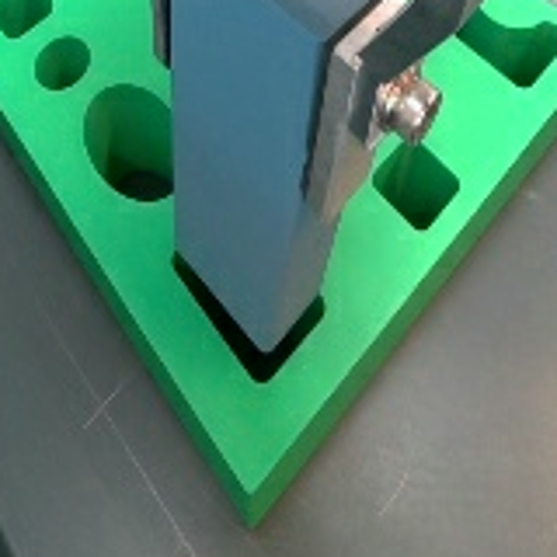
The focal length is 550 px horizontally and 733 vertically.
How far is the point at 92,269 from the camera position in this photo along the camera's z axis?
234mm

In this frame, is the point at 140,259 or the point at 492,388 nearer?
the point at 140,259

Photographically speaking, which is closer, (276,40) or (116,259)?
(276,40)

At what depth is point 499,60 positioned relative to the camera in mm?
273

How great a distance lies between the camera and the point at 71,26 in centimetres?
25.1

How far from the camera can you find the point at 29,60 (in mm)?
242

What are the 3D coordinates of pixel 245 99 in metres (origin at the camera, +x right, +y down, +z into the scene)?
(-0.008, -0.034, 0.136)

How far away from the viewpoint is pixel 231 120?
144mm

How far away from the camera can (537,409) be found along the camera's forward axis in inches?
9.64

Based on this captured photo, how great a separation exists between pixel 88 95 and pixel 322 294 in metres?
0.125

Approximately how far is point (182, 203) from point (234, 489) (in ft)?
0.255

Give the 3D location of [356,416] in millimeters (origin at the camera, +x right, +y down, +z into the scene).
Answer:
(32, 43, 240)

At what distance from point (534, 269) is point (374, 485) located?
11.2cm

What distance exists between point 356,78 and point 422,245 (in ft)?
0.375

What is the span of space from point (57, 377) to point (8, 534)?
0.051 metres

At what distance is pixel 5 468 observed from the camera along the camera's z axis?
224 millimetres

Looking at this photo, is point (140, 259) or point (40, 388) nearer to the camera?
point (140, 259)

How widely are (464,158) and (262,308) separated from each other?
0.105m

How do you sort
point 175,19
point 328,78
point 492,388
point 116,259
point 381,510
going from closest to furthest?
point 328,78 < point 175,19 < point 116,259 < point 381,510 < point 492,388

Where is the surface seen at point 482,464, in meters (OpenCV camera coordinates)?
(0.082, 0.056, 0.236)

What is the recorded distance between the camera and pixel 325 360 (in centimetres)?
19.6

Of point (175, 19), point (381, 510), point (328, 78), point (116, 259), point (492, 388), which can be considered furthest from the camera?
point (492, 388)

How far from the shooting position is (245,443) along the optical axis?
184 mm
